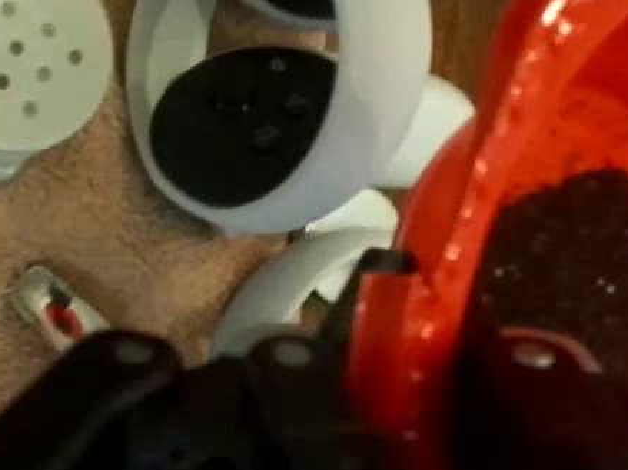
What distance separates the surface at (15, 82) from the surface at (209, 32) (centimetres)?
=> 14.1
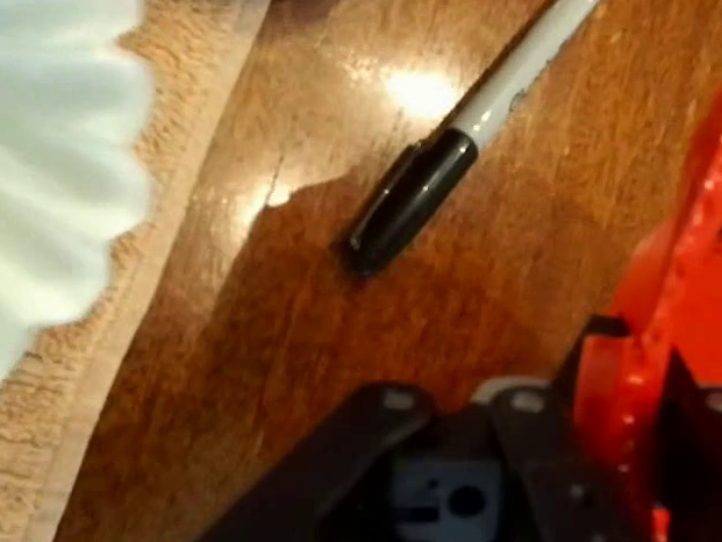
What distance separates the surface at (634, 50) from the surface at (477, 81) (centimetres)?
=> 6.5
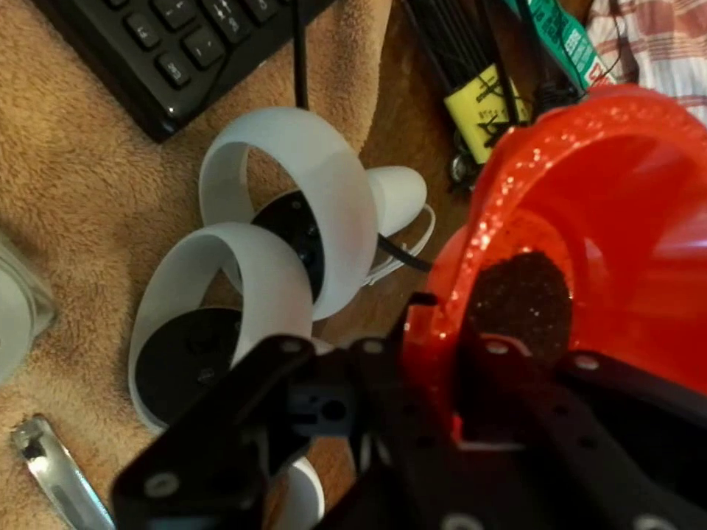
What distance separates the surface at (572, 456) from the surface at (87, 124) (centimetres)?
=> 22.8
